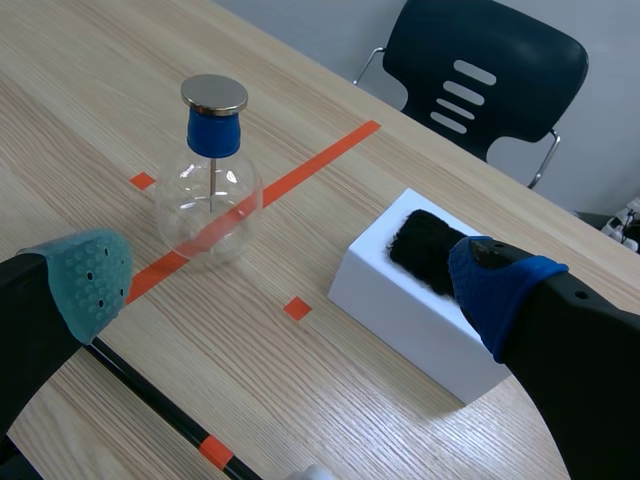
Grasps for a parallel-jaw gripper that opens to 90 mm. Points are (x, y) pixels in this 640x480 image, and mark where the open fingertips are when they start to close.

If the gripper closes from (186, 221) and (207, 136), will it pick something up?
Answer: No

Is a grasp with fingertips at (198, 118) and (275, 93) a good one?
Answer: No

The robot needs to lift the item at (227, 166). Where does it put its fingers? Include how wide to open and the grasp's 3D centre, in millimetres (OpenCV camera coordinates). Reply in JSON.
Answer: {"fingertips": [[173, 148], [264, 120]], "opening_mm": 79, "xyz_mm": [-79, -79, 297]}

